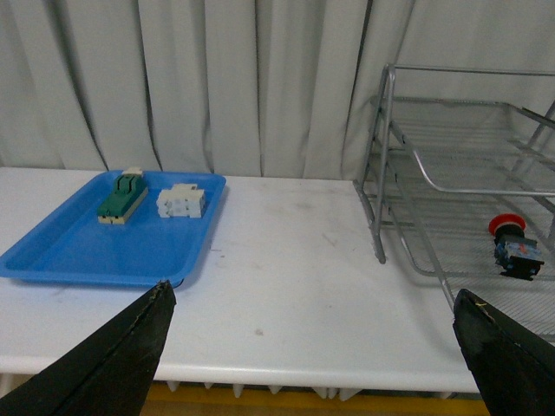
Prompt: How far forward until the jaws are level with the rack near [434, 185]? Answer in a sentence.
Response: In the gripper's forward direction, the gap from the tips to the rack measures 10.9 inches.

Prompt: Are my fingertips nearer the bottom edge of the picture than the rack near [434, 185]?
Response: Yes.

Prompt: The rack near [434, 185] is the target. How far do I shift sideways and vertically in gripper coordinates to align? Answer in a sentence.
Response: To line the gripper up with the rack near [434, 185] in its own frame, it should move 6.7 inches to the right and 3.9 inches down.

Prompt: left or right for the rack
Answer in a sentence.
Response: With the gripper as reference, the rack sits to the right.

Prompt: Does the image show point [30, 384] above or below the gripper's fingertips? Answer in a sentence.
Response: Point [30, 384] appears below the gripper's fingertips in the image.

